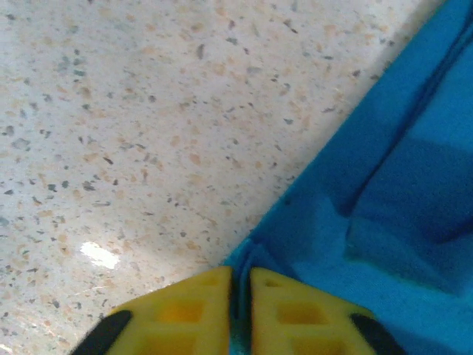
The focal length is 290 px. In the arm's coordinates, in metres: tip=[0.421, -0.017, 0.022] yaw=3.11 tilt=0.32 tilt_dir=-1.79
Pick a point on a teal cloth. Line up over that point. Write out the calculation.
Teal cloth: at (372, 227)
Spot straight below the gripper: (240, 282)
Error right in the image ≈ 0.043 m
Error up in the image ≈ 0.017 m
Image right, in the arm's axes = (cos(yaw), sin(yaw)) = (cos(3.11), sin(3.11)) = (-1.000, 0.032)
Image up, in the arm's axes = (-sin(yaw), cos(yaw)) = (-0.032, -1.000)
Move = error right × image right + error up × image up = 0.043 × (-1.000, 0.032) + 0.017 × (-0.032, -1.000) = (-0.044, -0.016) m
New position = tip + move = (0.421, -0.017) + (-0.044, -0.016) = (0.377, -0.033) m
Distance to move = √((-0.044)² + (-0.016)²) = 0.047 m
Lined up already (within 0.02 m)? 0.047 ≥ 0.02, so no
